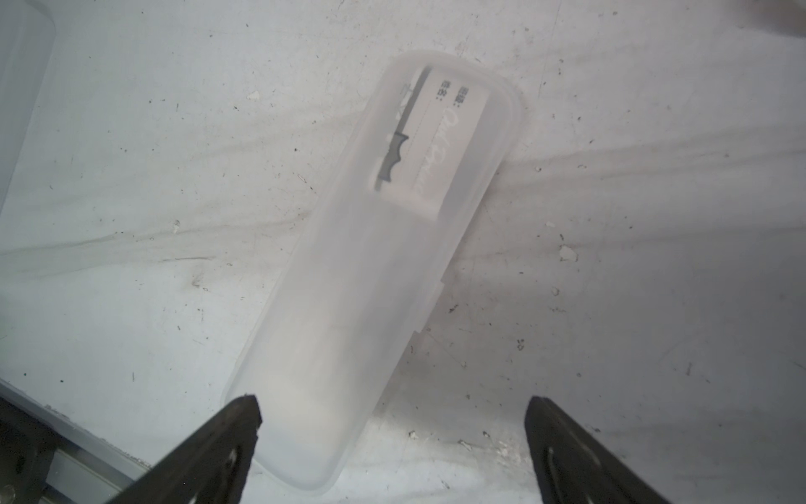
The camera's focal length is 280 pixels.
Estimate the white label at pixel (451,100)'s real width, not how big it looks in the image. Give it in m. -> 0.04 m
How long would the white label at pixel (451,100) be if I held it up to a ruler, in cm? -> 7 cm
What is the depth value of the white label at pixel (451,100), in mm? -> 156 mm
